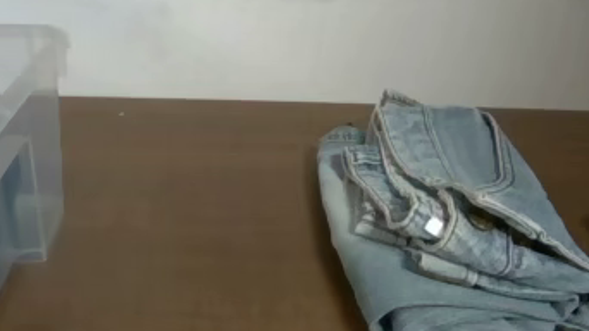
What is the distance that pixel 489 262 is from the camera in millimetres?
317

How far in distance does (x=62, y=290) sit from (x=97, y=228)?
6.7 centimetres

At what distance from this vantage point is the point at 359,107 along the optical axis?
62.9 centimetres

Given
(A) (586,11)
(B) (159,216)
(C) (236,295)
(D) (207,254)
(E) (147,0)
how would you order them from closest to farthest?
1. (C) (236,295)
2. (D) (207,254)
3. (B) (159,216)
4. (E) (147,0)
5. (A) (586,11)

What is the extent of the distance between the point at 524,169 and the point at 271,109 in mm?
267

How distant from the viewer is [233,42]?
1.958ft

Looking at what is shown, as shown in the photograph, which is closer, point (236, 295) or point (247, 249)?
point (236, 295)

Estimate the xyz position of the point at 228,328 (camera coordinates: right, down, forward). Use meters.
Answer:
(-0.039, 0.096, 0.327)

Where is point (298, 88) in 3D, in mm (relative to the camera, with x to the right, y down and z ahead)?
(3, -86, 630)

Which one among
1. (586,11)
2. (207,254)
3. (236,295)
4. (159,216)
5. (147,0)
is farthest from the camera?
(586,11)

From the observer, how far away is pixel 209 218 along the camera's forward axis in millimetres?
422

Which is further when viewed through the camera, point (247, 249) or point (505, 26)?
point (505, 26)

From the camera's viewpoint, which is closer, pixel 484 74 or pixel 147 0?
pixel 147 0

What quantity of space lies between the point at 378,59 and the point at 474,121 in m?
0.17

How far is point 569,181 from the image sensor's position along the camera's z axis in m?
0.52

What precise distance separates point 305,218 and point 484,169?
13.8 cm

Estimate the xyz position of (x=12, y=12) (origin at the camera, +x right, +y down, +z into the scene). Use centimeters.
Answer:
(-29.6, -16.0, 55.8)

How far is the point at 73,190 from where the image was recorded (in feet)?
1.44

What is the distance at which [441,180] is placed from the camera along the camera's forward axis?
15.25 inches

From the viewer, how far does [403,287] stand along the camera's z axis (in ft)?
1.05

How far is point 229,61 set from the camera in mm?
607

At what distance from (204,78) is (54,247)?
0.954ft

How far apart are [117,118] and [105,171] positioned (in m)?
0.11
